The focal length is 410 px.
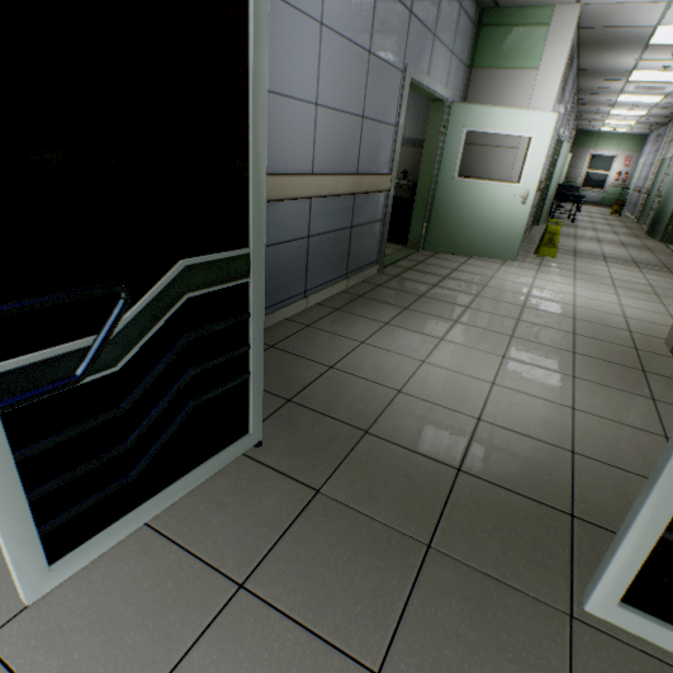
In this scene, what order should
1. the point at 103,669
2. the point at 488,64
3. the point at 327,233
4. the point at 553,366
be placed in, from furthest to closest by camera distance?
1. the point at 488,64
2. the point at 327,233
3. the point at 553,366
4. the point at 103,669

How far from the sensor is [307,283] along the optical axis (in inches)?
145

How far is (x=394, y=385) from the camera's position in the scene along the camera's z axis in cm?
262

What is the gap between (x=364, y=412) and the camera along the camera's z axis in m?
2.31

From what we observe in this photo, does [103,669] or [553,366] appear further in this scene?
[553,366]

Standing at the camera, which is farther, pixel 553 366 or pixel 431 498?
pixel 553 366

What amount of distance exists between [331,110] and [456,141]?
10.4 ft

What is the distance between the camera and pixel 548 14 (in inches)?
215

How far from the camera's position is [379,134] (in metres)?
4.14

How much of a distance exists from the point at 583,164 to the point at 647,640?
24042 millimetres

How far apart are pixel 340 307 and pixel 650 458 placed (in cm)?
254

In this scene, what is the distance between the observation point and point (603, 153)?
19.7 meters

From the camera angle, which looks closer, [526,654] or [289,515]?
[526,654]

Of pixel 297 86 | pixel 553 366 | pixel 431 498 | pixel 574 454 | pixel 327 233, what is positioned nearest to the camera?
pixel 431 498

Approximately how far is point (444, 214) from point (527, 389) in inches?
161

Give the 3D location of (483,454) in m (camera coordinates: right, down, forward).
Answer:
(0.76, 0.61, 2.07)

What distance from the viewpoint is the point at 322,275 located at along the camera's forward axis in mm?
3890

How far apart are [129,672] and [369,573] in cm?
76

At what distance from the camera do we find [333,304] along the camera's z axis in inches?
153

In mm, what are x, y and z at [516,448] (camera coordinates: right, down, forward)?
(963, 600, 2143)

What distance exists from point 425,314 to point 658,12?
17.2 ft

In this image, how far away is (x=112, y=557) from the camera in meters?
1.39

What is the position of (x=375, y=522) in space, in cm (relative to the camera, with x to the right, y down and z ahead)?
(16, 76, 162)
